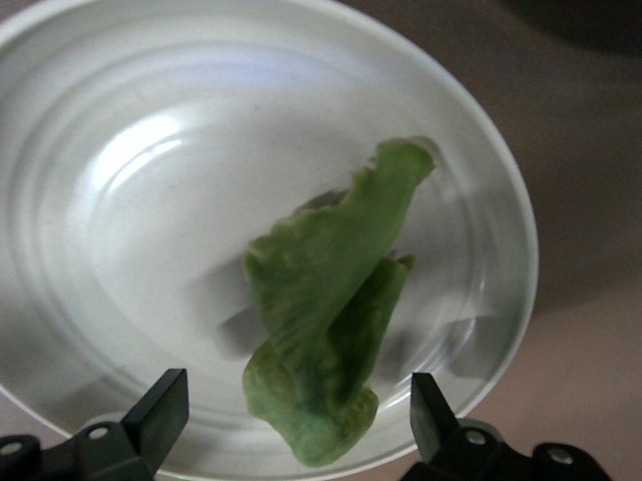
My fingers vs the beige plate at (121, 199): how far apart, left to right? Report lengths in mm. 58 left
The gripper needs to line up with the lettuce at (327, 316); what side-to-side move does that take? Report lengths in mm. 11 right
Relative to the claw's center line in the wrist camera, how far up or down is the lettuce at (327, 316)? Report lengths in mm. 45 up
